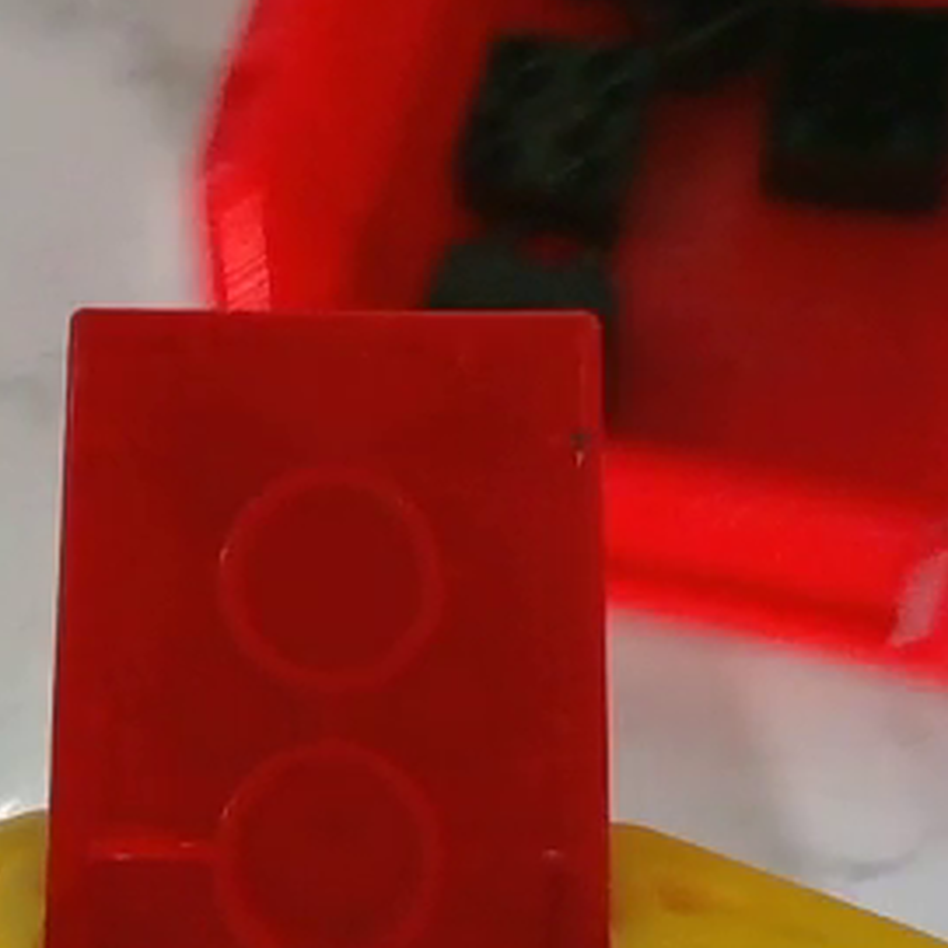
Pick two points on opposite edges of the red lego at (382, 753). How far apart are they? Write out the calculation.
True span: about 3.1 cm
Endpoints: (57, 753), (603, 753)
Span in the image = 603 - 57 = 546 px
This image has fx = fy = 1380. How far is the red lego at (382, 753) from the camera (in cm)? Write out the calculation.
Distance from the camera = focal length * true span / span in the image = 1380 * 3.1 / 546 = 7.8 cm
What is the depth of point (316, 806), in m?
0.08
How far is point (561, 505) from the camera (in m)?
0.08
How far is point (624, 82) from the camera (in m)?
0.24
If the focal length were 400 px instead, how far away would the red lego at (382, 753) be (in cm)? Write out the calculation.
Distance from the camera = focal length * true span / span in the image = 400 * 3.1 / 546 = 2.3 cm
